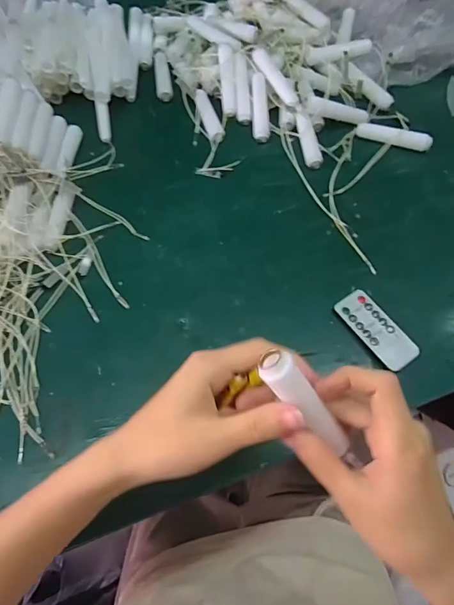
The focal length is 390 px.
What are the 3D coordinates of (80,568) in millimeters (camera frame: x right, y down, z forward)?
(-329, 600, 883)

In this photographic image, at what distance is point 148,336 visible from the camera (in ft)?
1.286

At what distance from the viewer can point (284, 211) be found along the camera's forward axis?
460 millimetres

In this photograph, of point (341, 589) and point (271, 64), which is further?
point (271, 64)

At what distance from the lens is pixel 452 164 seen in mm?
487

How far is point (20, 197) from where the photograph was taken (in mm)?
423

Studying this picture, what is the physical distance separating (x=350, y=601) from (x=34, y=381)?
15.58 inches

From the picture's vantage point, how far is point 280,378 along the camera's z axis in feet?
0.672

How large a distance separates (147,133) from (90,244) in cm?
19.4

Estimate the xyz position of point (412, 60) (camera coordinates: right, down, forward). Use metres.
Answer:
(0.261, -0.342, 0.554)

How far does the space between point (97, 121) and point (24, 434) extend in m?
0.386

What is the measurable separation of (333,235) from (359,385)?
26.0 cm

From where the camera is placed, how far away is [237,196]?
469mm

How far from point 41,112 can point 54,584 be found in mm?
940

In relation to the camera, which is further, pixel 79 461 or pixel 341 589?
pixel 341 589

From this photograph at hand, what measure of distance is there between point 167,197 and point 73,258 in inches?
5.12

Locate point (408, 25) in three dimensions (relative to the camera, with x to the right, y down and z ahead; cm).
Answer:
(25.5, -38.9, 55.0)

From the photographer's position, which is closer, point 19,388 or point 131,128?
point 19,388

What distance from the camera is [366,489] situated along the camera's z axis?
21.4 cm

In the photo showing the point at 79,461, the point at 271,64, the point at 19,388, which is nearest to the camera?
the point at 79,461

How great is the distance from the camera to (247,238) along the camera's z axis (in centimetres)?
44.2

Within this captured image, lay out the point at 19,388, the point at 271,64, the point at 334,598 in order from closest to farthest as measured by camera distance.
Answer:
the point at 19,388
the point at 334,598
the point at 271,64

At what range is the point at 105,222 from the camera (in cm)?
45.1
